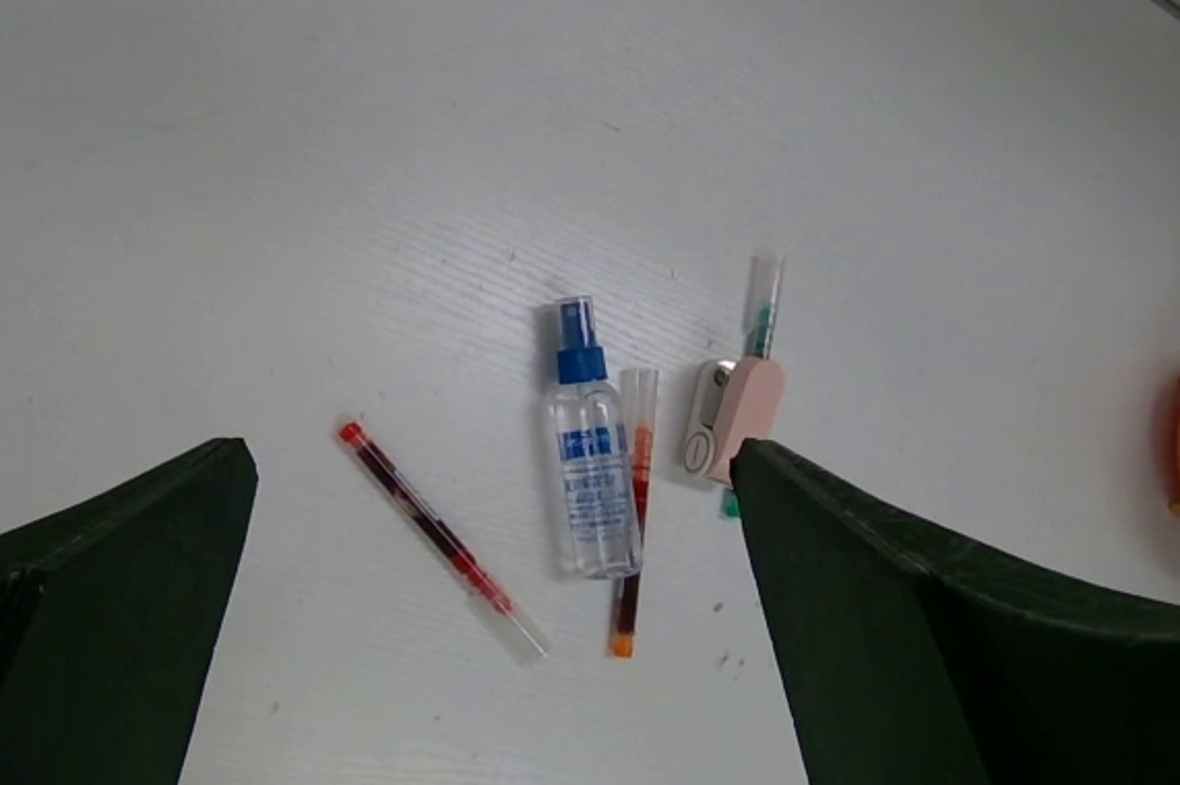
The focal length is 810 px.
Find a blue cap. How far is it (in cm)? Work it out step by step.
Location: (581, 360)
Edges: (571, 297), (583, 381)
Apparent size = √((583 - 571)² + (381 - 297)²) = 85 px
Physical size ≈ 3.9 cm
Depth = focal length × physical size / apparent size = 810 × 3.9 / 85 = 37.2 cm
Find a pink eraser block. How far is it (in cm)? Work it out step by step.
Location: (755, 387)
Edges: (717, 412), (771, 428)
Apparent size = √((771 - 717)² + (428 - 412)²) = 56 px
Physical size ≈ 2.7 cm
Depth = focal length × physical size / apparent size = 810 × 2.7 / 56 = 39.1 cm
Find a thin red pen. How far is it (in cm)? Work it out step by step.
Location: (515, 629)
Edges: (344, 426), (539, 656)
Apparent size = √((539 - 344)² + (656 - 426)²) = 302 px
Physical size ≈ 14.3 cm
Depth = focal length × physical size / apparent size = 810 × 14.3 / 302 = 38.4 cm
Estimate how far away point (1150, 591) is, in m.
0.530
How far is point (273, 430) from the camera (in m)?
0.346
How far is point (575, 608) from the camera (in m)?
0.389
